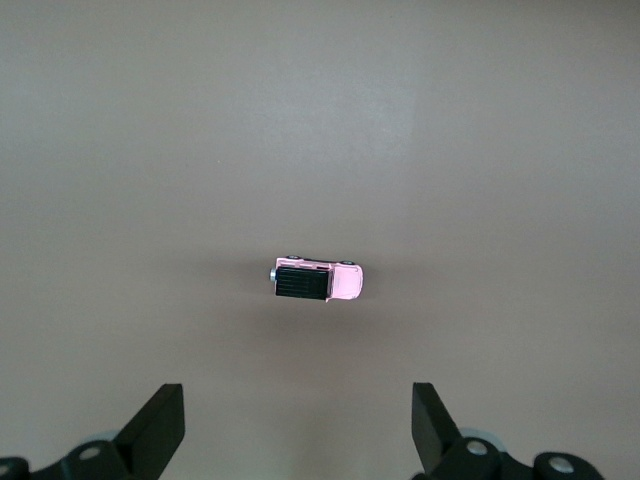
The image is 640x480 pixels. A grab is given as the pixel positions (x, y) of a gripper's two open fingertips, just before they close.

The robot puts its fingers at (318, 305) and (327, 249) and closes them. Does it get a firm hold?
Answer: Yes

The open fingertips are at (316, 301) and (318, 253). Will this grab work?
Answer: Yes

